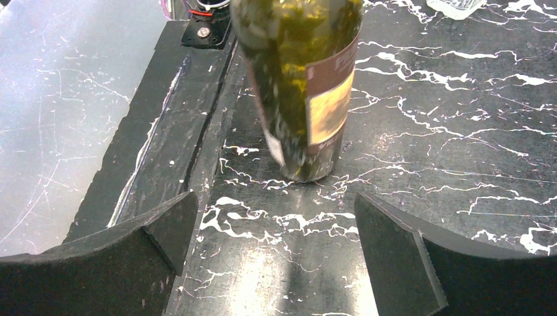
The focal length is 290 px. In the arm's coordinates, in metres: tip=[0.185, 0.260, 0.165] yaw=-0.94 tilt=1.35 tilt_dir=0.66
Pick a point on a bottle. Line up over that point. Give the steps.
Bottle: at (296, 34)
Spot straight below the gripper: (294, 248)
Offset right in the picture ≈ 0.016 m
Offset up in the picture ≈ 0.073 m
Picture right, in the arm's axes = (cos(yaw), sin(yaw)) = (cos(-0.94), sin(-0.94)) = (0.590, -0.808)
Picture up, in the arm's axes = (-sin(yaw), cos(yaw)) = (0.808, 0.590)
Move = offset right × picture right + offset up × picture up = 0.016 × (0.590, -0.808) + 0.073 × (0.808, 0.590) = (0.068, 0.030) m
Goal = tip + move = (0.185, 0.260) + (0.068, 0.030) = (0.253, 0.290) m
Distance to move = √(0.068² + 0.030²) = 0.074 m
Lined up to begin with (within 0.02 m)? 0.074 ≥ 0.02, so no
